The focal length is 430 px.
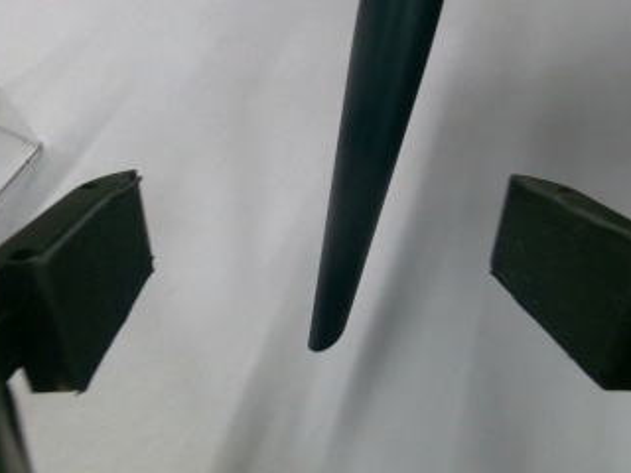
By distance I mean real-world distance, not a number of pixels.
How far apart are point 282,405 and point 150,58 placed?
0.665 feet

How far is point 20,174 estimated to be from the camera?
0.200 meters

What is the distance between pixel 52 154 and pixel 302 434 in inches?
7.02

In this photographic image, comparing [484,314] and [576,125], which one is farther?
[576,125]

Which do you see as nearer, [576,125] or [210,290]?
[210,290]

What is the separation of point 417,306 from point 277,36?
178mm

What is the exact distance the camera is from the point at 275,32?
254 millimetres

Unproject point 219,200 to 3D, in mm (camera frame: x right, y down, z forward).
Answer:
(-45, -17, 199)

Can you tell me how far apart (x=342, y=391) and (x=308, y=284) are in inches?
1.76

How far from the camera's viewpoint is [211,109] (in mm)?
224

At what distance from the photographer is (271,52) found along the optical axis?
246 millimetres

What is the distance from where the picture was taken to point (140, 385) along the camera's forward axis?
16.0cm

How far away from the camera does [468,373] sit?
168mm

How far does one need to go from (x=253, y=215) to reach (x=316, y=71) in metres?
0.099

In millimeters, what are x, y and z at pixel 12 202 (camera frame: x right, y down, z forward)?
(-143, -16, 193)

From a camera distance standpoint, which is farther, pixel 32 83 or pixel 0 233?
pixel 32 83

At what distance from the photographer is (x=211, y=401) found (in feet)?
0.520

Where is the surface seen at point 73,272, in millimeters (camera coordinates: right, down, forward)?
(-38, 6, 66)

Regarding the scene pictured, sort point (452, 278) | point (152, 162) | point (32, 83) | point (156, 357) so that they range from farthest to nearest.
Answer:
point (32, 83) → point (152, 162) → point (452, 278) → point (156, 357)

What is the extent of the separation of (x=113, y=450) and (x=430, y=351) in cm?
12.4

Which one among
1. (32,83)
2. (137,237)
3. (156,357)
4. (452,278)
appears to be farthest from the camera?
(32,83)

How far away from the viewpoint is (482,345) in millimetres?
173

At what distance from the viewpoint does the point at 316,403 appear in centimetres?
16.0
